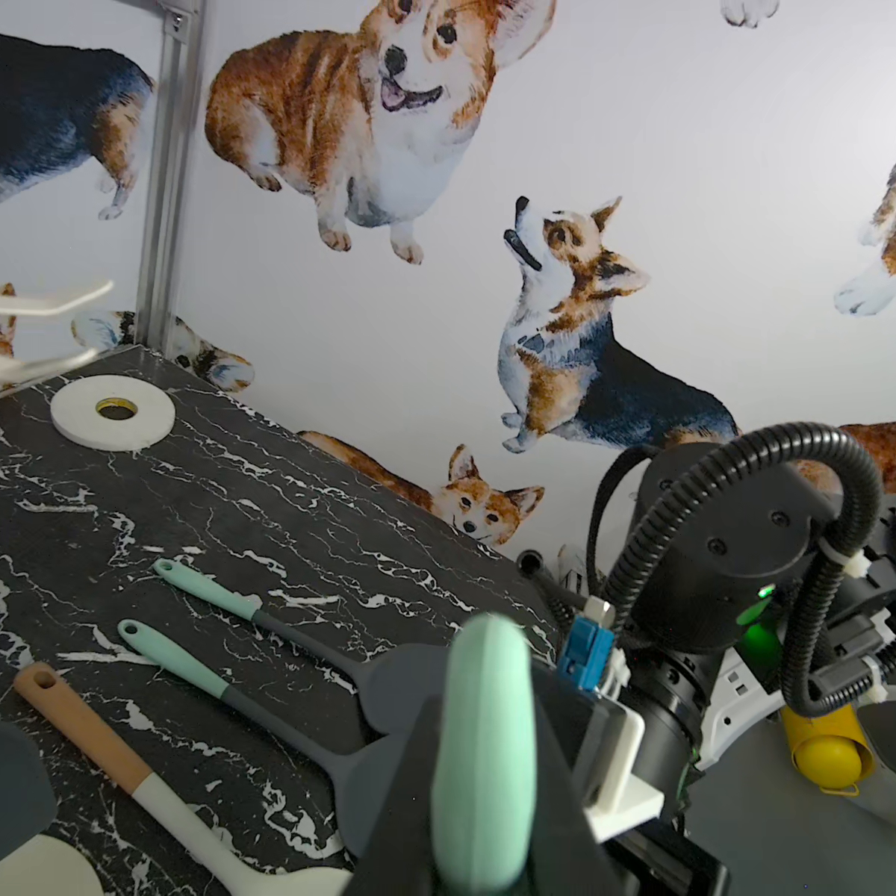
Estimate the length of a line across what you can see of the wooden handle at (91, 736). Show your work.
Actual size ≈ 12.3 cm
Edges: (23, 668), (139, 784)
Apparent size = sqrt((139 - 23)^2 + (784 - 668)^2) = 164 px
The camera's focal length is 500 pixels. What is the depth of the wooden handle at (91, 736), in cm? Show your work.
Depth = focal length * actual size / apparent size = 500 * 12.3 / 164 = 37.5 cm
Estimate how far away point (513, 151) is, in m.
0.564
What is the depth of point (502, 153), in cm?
56.8
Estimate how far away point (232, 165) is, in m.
0.639
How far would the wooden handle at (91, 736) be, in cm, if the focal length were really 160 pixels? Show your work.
Depth = focal length * actual size / apparent size = 160 * 12.3 / 164 = 12.0 cm
